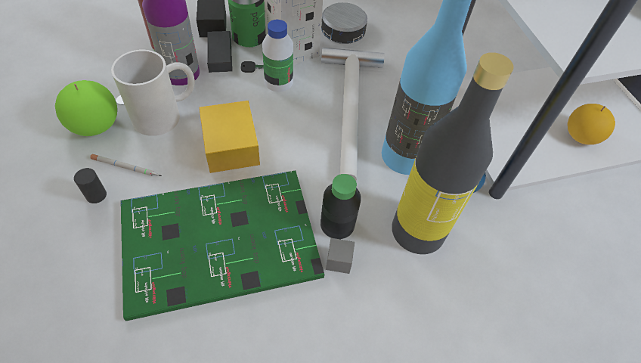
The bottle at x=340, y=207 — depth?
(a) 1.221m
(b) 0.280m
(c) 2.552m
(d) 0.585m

(d)

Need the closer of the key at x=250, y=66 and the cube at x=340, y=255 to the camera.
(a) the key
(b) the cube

(b)

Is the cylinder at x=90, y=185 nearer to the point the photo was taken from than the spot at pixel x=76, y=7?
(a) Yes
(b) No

(a)

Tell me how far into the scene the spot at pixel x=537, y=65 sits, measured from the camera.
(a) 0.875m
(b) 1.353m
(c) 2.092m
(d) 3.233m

(a)

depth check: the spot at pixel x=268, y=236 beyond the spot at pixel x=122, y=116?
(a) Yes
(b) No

(b)

